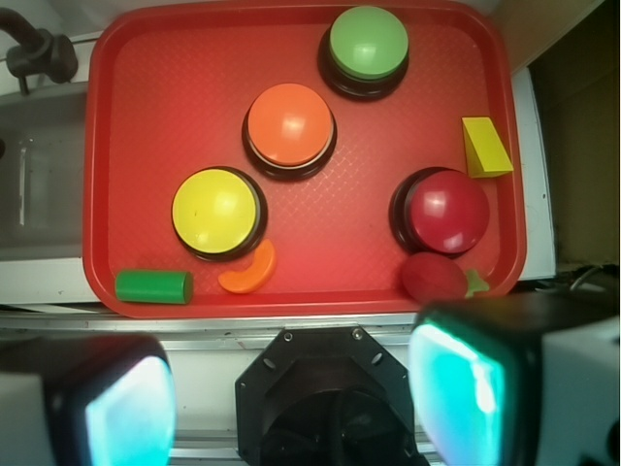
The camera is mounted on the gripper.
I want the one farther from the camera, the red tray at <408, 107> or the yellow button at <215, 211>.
the red tray
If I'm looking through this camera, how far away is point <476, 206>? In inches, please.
10.4 inches
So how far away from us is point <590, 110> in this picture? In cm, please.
26.9 centimeters
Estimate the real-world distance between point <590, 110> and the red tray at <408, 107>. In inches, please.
6.8 inches
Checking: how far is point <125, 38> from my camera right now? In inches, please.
11.9 inches
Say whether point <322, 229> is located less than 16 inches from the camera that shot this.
yes
